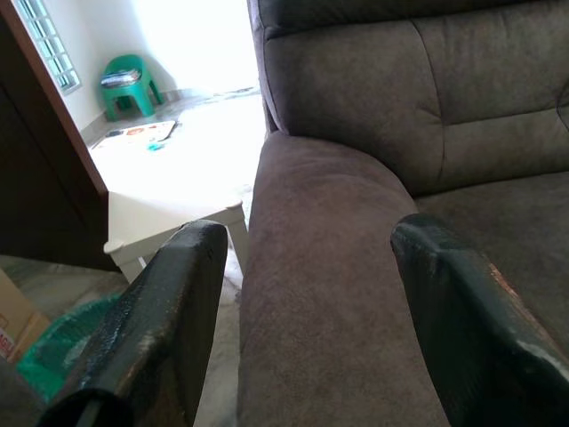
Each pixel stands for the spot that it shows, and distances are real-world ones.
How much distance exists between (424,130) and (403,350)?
0.471 metres

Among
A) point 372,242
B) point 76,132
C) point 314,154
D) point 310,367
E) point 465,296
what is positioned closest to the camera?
point 465,296

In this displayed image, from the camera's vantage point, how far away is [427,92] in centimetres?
63.9

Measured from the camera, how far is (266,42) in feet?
2.171

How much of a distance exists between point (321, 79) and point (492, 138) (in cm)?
33.9

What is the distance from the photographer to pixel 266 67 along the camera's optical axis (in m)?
0.674

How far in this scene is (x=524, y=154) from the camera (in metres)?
0.677

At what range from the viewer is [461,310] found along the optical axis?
6.4cm

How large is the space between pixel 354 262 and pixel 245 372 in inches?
5.90

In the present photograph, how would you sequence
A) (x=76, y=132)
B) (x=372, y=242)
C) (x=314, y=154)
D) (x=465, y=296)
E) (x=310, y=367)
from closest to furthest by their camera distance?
(x=465, y=296), (x=310, y=367), (x=372, y=242), (x=314, y=154), (x=76, y=132)

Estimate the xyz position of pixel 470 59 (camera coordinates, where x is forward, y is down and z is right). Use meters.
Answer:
(0.636, -0.267, 0.326)

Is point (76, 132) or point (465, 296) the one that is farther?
point (76, 132)

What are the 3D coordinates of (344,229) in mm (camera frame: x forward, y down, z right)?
(425, 23, 68)

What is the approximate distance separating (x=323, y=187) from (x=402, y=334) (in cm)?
26.5

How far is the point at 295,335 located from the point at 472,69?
1.912 feet

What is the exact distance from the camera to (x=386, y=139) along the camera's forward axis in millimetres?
649

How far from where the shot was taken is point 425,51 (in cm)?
63.1

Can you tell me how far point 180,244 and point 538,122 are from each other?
2.588 feet

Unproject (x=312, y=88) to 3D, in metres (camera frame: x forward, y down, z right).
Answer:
(0.636, -0.214, 0.046)

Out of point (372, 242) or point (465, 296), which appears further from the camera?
point (372, 242)

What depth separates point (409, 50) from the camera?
24.75 inches

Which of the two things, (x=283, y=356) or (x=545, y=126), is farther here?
(x=545, y=126)

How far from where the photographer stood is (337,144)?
0.662 m
